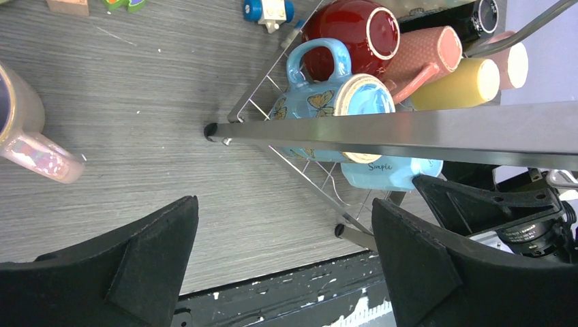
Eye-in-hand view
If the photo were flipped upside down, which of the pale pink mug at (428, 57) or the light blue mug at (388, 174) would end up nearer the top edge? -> the light blue mug
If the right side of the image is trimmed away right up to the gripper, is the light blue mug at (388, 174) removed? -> yes
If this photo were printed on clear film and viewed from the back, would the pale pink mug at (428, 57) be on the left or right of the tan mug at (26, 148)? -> left
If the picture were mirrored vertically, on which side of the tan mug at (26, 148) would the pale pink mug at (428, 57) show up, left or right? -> right
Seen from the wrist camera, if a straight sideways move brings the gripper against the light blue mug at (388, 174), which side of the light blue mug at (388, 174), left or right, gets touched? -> left
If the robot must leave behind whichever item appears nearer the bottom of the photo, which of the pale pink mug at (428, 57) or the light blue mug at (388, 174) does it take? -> the pale pink mug
